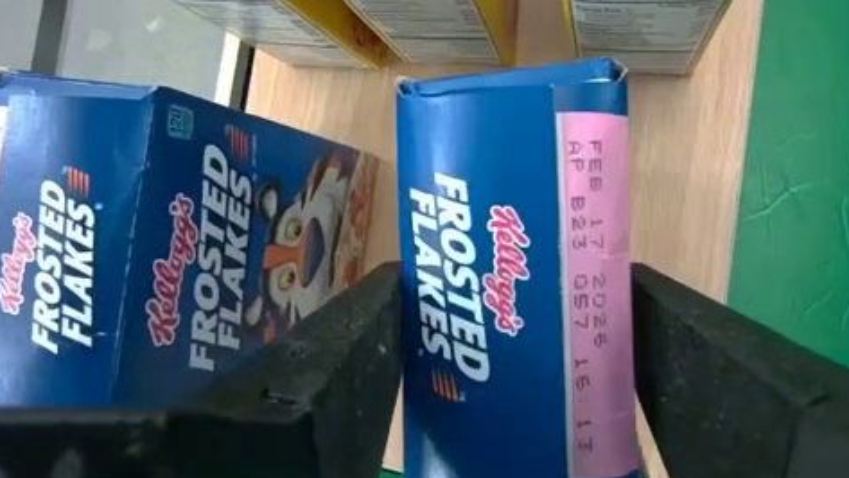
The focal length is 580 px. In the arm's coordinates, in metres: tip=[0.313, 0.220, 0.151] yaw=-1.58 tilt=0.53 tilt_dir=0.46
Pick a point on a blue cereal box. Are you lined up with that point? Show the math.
Blue cereal box: pixel (510, 135)
Spot straight below the gripper: (514, 286)
Error right in the picture ≈ 0.004 m
Error up in the picture ≈ 0.024 m
Picture right, in the arm's axes = (cos(yaw), sin(yaw)) = (cos(-1.58), sin(-1.58)) = (-0.009, -1.000)
Picture up, in the arm's axes = (-sin(yaw), cos(yaw)) = (1.000, -0.009)
Move = error right × picture right + error up × picture up = 0.004 × (-0.009, -1.000) + 0.024 × (1.000, -0.009) = (0.024, -0.004) m
Goal = tip + move = (0.313, 0.220) + (0.024, -0.004) = (0.337, 0.216) m
Distance to move = √(0.024² + (-0.004)²) = 0.024 m
Lined up (within 0.02 m)? 0.024 ≥ 0.02, so no
